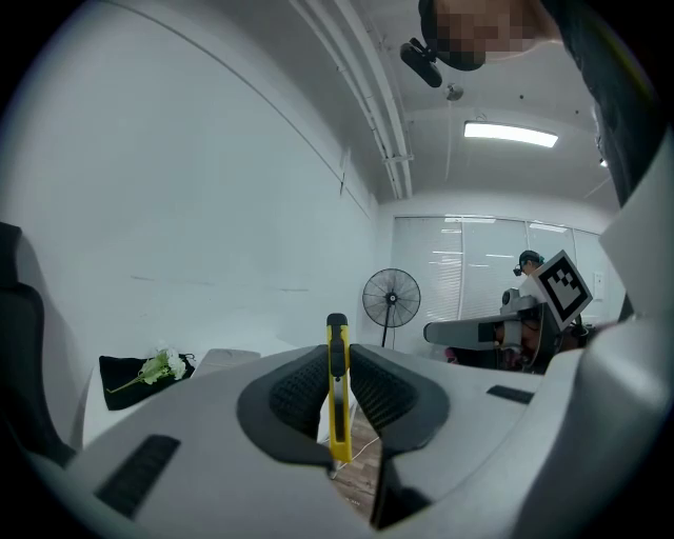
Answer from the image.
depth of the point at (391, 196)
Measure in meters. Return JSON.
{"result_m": 2.422}
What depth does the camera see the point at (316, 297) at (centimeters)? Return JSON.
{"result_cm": 122.4}
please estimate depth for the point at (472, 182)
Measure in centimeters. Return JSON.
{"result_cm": 179.0}
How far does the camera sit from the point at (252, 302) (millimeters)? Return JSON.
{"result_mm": 752}
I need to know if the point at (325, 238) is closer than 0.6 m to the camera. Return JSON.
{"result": false}
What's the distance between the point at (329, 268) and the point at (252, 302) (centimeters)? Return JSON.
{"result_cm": 72.5}
